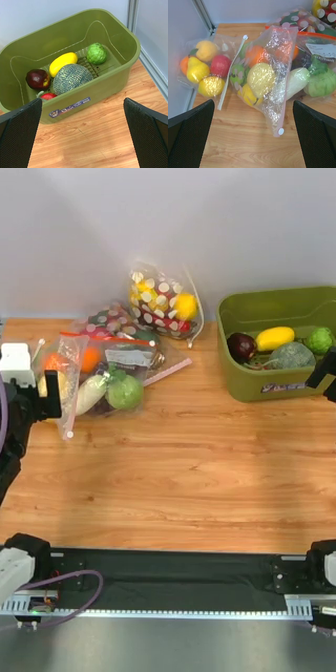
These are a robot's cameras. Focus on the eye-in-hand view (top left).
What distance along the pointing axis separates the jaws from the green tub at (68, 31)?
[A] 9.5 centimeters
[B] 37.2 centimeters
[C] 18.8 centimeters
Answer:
[B] 37.2 centimeters
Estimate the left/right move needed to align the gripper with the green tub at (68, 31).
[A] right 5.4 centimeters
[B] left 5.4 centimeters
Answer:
[B] left 5.4 centimeters
